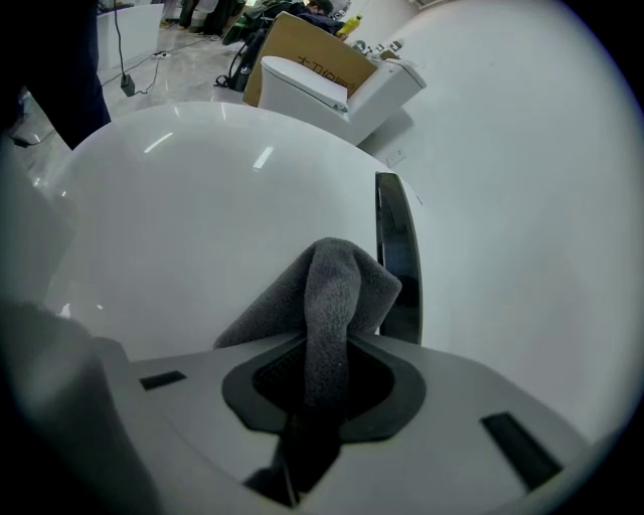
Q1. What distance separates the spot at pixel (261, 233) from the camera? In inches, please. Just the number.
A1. 4.5

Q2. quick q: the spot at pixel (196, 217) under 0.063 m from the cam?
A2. no

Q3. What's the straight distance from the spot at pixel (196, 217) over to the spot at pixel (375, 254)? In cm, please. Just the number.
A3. 16.9

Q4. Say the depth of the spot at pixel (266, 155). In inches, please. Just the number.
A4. 5.4

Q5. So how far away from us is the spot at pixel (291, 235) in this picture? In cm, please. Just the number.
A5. 12.6

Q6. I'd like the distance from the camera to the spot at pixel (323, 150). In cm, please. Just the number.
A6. 18.1

